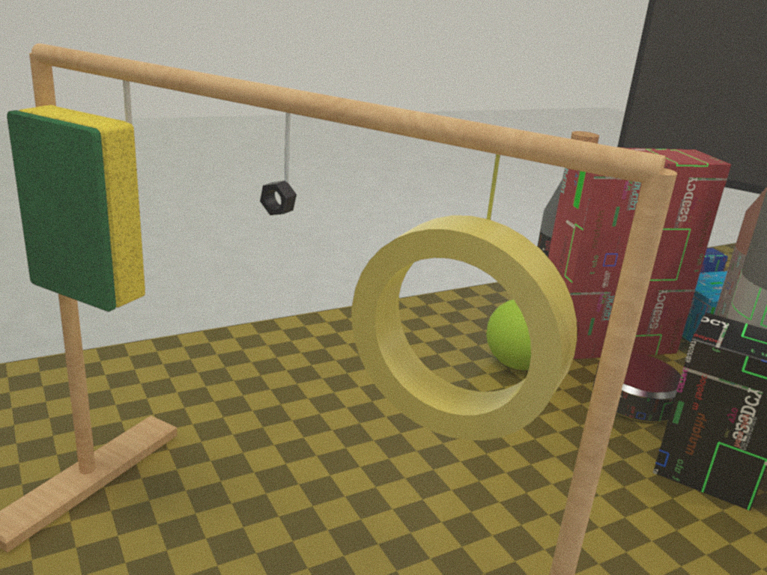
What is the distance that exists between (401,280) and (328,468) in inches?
11.57

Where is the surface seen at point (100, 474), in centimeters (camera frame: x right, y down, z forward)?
(-21.6, 14.3, 54.4)

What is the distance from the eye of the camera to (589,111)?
6.43 meters

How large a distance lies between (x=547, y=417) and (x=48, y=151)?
491mm

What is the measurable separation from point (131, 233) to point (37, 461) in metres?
0.26

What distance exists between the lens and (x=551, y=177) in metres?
4.20

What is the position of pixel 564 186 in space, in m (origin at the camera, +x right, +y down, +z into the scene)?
(0.193, -0.108, 0.760)

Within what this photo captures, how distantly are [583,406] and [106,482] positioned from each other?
1.449 ft

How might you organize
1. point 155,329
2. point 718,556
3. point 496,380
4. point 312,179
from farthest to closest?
point 312,179 → point 155,329 → point 496,380 → point 718,556

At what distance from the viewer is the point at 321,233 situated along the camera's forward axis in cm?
303.0

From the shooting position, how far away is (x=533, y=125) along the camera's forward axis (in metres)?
5.63

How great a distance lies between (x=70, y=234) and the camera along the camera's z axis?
0.42 metres

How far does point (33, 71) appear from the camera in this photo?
1.381 feet

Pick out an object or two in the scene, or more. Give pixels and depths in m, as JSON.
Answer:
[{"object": "nut", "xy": [284, 194], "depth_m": 0.357}, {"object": "box", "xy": [604, 240], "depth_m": 0.736}]

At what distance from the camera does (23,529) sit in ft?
1.60

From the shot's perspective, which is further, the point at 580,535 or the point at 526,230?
the point at 526,230

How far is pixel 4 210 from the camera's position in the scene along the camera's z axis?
9.780 feet

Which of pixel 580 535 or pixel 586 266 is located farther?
pixel 586 266
